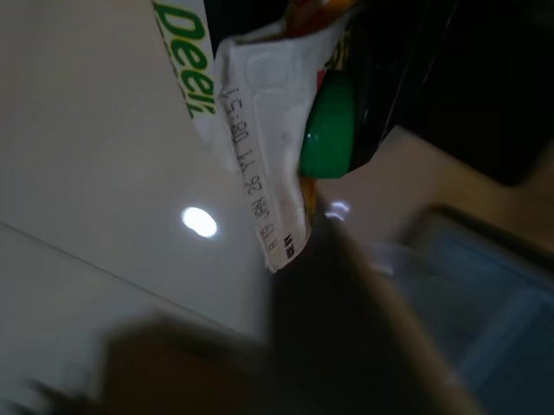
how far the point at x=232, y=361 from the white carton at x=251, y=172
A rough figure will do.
33 in.

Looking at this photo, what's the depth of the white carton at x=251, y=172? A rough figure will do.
3 in.

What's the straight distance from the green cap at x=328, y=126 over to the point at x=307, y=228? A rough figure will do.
1 in.

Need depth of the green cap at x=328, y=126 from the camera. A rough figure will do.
3 in.

